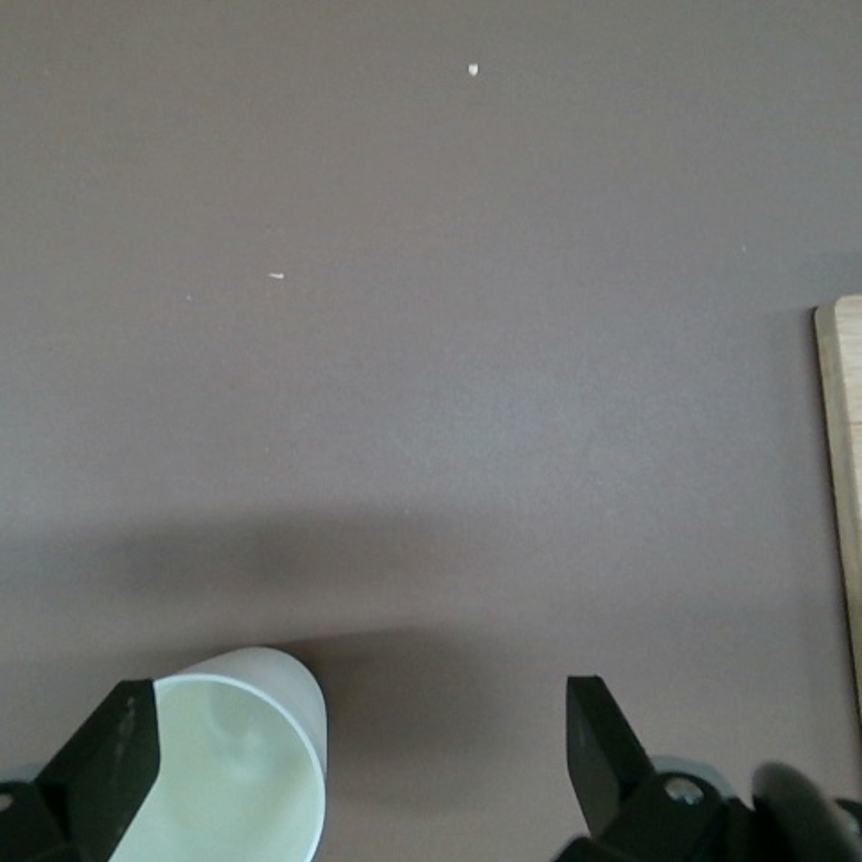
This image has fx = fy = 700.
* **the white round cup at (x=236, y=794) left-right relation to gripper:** Left.
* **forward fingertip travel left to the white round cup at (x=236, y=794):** 9.8 centimetres.
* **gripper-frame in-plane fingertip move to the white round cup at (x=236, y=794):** 5.5 centimetres to the left and 9.4 centimetres down.
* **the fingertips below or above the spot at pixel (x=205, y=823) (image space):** Above.
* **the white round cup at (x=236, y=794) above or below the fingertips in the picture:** Below.
